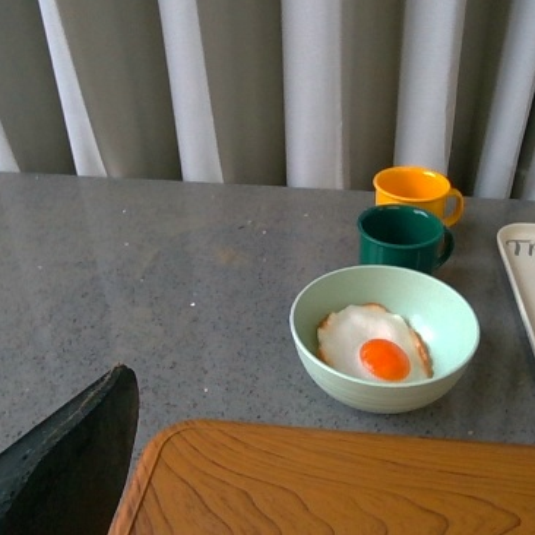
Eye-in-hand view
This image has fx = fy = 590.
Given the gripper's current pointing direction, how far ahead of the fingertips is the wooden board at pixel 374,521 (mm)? about 127 mm
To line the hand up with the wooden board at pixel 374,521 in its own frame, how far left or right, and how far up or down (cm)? right 2.5 cm, down 21.1 cm
